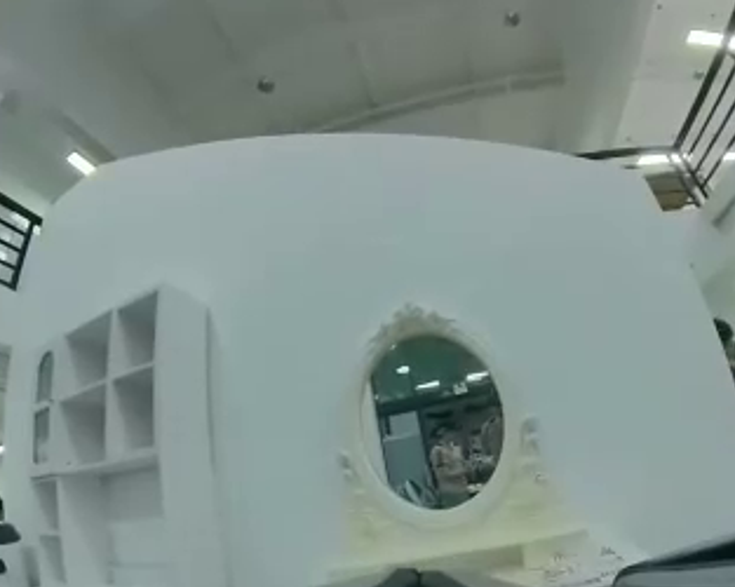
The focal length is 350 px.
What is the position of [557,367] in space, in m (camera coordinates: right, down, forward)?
(0.578, 0.203, 0.970)

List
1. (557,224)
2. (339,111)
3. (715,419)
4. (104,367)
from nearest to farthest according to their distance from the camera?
(715,419) → (557,224) → (104,367) → (339,111)

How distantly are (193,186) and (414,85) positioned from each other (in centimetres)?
405.7

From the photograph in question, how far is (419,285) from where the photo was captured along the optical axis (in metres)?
1.24

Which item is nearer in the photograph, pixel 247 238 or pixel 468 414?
pixel 468 414

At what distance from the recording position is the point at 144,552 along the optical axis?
108.9cm

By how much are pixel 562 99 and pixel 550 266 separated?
4956 millimetres

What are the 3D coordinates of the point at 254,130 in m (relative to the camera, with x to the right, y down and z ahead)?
(-1.578, -2.329, 5.059)

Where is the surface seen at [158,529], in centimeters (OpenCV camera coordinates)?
(-87.4, 86.5, 111.5)

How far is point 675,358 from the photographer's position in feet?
2.88

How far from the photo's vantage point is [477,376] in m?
1.06

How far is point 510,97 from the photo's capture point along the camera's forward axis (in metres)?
4.82

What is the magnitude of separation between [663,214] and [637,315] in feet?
1.63

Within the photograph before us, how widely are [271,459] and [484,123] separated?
17.892ft

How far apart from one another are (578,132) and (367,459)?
229.92 inches

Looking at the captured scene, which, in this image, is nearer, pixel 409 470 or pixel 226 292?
pixel 409 470

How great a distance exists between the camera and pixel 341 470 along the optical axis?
3.296 ft

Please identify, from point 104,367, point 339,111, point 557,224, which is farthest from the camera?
point 339,111

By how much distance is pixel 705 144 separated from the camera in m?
2.84

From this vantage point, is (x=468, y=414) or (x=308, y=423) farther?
(x=308, y=423)

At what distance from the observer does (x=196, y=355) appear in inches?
52.34

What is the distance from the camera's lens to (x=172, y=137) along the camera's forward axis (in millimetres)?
4583

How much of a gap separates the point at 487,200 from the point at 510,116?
4.59 m
